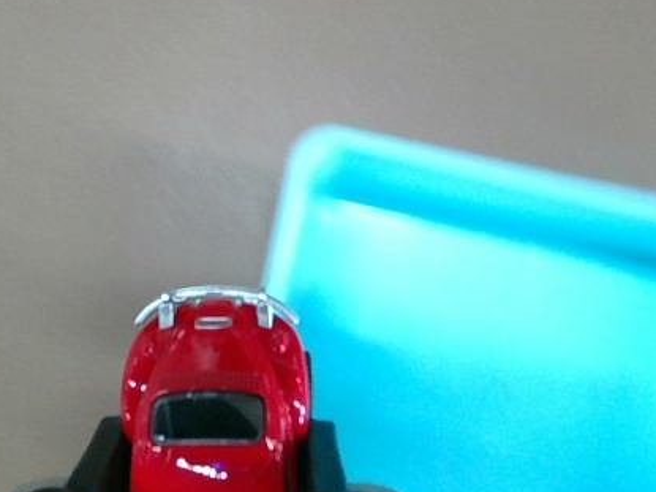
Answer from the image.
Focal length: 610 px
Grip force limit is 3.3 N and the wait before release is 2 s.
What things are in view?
A red toy car, a bright blue tray, dark gripper fingers and a grey-brown surface.
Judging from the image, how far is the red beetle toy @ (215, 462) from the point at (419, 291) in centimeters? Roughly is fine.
around 19 cm
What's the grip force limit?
The grip force limit is 3.3 N.
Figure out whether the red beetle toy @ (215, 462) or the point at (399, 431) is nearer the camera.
the red beetle toy @ (215, 462)
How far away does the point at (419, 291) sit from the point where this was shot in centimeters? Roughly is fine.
around 30 cm
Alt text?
A red toy car held by a dark gripper beside a bright blue tray on a plain grey-brown surface.
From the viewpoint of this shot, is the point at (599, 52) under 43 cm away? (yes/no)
yes
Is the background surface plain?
Yes, it's plain.
